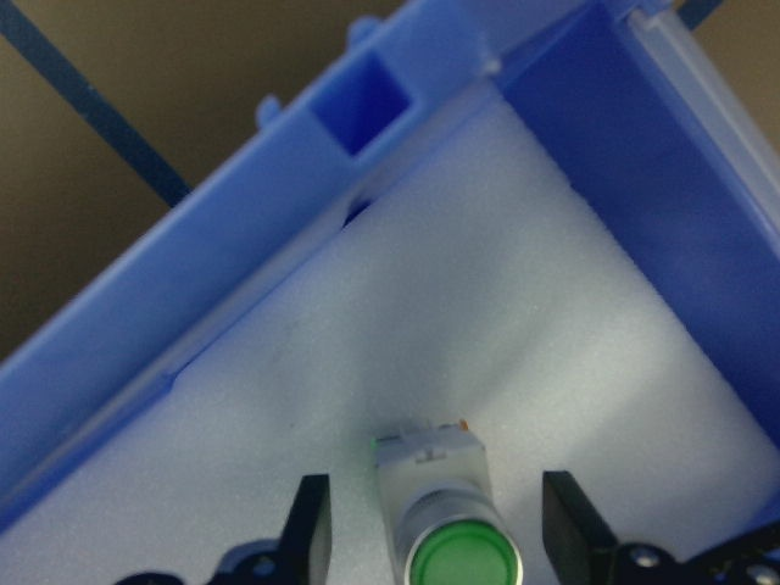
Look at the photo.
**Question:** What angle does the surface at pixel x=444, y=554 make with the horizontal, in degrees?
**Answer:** 1°

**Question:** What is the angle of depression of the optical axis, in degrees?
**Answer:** 83°

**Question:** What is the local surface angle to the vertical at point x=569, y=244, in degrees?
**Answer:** 88°

